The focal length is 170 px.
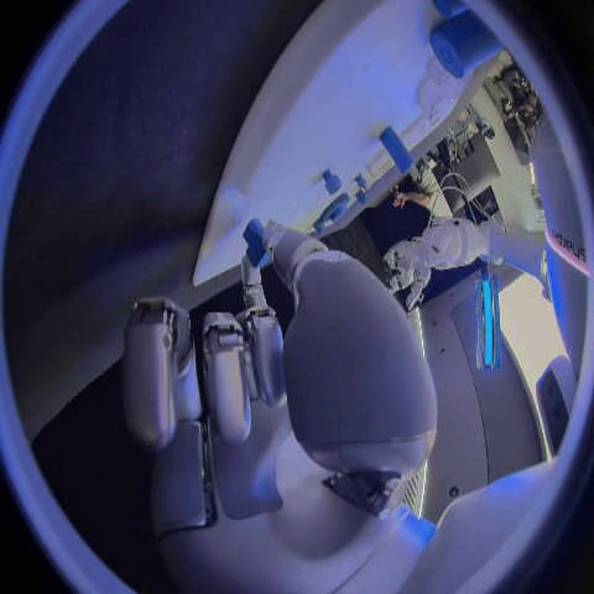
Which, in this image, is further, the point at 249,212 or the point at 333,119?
the point at 249,212

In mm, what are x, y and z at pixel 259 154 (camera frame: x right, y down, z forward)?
(-16, -55, 70)

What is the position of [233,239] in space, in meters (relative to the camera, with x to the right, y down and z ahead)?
(-0.052, -0.041, 0.142)

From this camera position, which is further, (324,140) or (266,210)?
(266,210)

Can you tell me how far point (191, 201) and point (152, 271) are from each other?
0.190 ft

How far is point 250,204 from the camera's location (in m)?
0.12

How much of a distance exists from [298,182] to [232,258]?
9.6cm

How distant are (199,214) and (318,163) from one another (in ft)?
0.29

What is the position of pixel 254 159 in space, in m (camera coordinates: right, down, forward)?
(-0.019, -0.055, 0.072)

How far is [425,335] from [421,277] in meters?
2.62

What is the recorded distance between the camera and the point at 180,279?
142mm

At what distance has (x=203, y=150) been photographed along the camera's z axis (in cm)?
6.5

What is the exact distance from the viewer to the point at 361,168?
0.20m

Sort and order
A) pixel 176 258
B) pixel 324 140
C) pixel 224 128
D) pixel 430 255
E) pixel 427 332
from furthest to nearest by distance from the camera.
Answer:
pixel 427 332
pixel 430 255
pixel 176 258
pixel 324 140
pixel 224 128

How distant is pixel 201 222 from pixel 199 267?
0.148ft

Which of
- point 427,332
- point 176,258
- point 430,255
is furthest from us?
point 427,332

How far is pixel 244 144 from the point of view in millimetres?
70

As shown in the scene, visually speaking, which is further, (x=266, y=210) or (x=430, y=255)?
(x=430, y=255)

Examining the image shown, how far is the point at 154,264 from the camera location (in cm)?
9.9

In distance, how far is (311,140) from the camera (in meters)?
0.08

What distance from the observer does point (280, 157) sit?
77 mm

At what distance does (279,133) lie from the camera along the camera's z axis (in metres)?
0.06

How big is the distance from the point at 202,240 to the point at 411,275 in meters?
0.41
